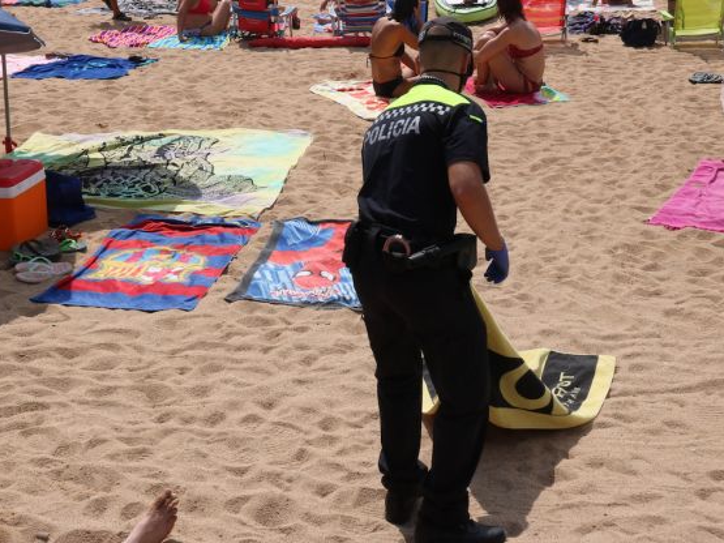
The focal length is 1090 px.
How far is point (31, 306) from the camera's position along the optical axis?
18.9 feet

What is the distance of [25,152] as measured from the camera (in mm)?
8452

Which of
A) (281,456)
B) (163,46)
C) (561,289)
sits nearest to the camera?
(281,456)

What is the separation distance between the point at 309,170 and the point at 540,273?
2.41m

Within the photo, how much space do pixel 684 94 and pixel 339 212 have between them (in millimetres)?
4404

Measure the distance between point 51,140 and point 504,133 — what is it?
3.64 meters

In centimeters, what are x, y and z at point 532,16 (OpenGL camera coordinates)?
(198, 295, -1262)

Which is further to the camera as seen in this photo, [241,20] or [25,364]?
[241,20]

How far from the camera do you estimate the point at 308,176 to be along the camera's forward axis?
7.88 meters

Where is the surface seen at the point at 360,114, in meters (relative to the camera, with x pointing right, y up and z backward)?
(-0.01, 1.36, -9.48)

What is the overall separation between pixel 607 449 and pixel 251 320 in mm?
2074

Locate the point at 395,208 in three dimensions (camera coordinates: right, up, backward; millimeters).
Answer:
(104, 193, -3341)

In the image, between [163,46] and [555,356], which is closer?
[555,356]

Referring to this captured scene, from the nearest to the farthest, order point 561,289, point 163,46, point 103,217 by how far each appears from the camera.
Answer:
point 561,289
point 103,217
point 163,46

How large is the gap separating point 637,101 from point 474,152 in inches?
280

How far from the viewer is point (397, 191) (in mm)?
3329

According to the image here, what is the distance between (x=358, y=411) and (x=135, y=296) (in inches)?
71.5

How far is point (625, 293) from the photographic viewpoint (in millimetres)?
5921

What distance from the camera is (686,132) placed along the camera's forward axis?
29.0 ft

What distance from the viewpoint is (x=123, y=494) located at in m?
3.95

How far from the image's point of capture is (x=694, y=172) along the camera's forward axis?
783cm

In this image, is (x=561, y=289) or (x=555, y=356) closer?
(x=555, y=356)

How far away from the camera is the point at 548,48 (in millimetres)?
12278
